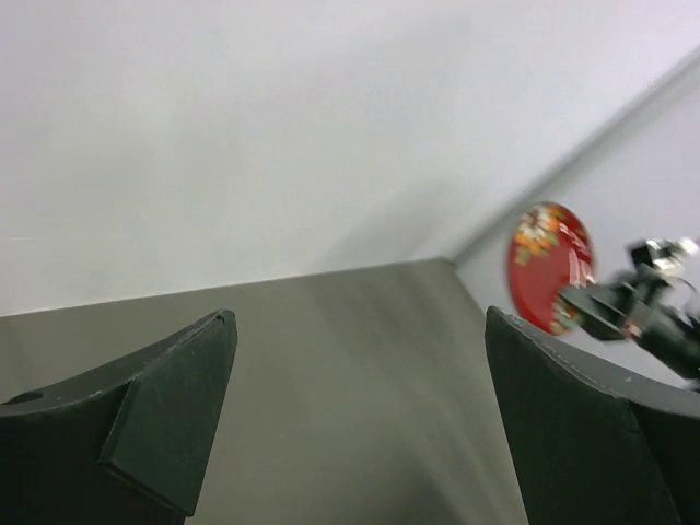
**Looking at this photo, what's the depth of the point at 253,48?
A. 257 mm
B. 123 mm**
A.

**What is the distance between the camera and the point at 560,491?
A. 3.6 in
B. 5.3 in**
A.

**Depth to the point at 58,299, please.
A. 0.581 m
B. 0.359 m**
B.

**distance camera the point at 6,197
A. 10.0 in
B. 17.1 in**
A.

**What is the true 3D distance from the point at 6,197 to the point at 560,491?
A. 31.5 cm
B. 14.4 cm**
A.

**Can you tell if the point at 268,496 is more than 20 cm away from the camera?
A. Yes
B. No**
A.

